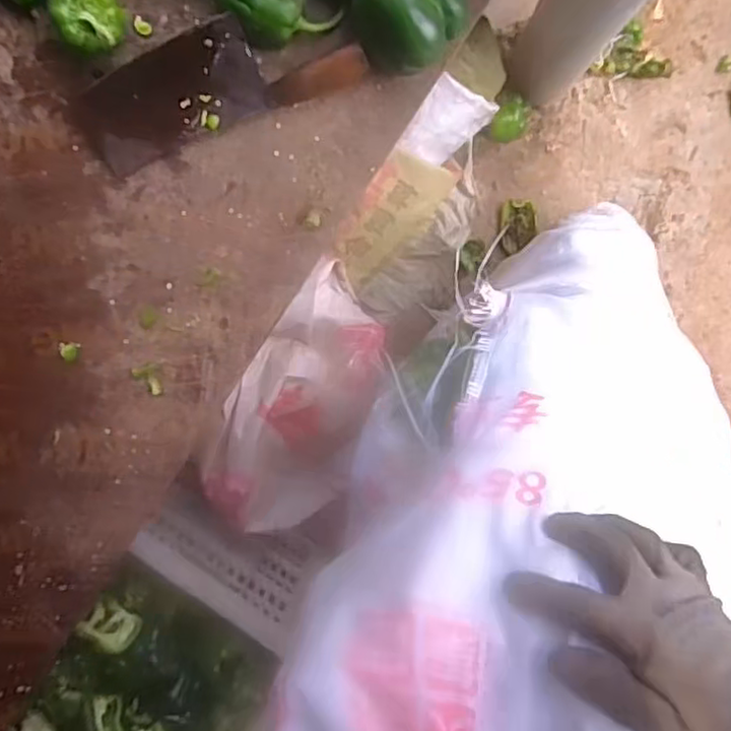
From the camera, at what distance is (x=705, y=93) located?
0.899 meters

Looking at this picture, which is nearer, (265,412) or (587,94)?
(265,412)

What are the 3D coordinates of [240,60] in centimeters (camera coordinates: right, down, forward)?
(-11.1, -27.1, 57.6)

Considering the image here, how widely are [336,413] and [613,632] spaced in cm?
50.7

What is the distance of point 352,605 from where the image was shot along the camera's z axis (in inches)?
17.34

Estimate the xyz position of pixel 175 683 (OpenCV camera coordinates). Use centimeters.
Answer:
(-23.9, 39.7, 85.2)

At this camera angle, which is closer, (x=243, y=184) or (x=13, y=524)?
(x=243, y=184)

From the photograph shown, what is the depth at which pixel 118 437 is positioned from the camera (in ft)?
2.249

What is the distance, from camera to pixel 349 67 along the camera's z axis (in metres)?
0.570

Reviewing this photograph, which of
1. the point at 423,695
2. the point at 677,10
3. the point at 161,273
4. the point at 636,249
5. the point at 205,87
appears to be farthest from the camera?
the point at 677,10

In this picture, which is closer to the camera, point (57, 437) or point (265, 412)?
point (57, 437)

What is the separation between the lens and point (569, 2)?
1.884 feet

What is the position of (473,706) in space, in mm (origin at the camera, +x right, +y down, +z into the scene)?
(66, 207, 415)

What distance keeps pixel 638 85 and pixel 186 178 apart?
25.67 inches

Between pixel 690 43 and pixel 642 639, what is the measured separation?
2.749 ft

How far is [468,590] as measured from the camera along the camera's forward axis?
0.431 metres

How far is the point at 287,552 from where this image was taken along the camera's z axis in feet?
3.369

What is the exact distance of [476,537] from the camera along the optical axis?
1.478ft

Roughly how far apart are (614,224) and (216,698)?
775 mm

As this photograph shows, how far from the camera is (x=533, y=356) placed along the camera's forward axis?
0.555 meters

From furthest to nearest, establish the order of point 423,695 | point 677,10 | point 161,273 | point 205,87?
point 677,10, point 161,273, point 205,87, point 423,695

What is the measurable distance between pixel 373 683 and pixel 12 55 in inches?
24.97

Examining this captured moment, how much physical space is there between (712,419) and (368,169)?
1.365 feet
